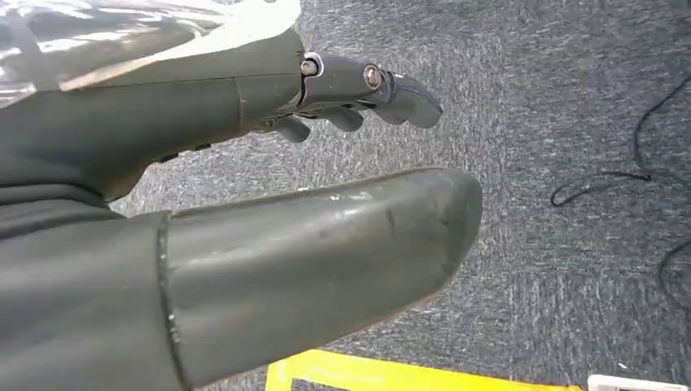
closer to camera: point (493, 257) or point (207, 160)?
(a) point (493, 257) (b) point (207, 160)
(a) point (493, 257)
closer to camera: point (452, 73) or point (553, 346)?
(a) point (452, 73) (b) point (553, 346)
(b) point (553, 346)
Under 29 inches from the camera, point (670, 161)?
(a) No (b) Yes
(b) Yes
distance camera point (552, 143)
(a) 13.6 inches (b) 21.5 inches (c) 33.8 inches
(b) 21.5 inches
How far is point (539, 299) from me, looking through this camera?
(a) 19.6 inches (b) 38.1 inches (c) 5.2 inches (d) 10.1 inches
(a) 19.6 inches
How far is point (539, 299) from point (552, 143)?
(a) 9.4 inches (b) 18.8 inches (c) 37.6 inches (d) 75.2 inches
(a) 9.4 inches
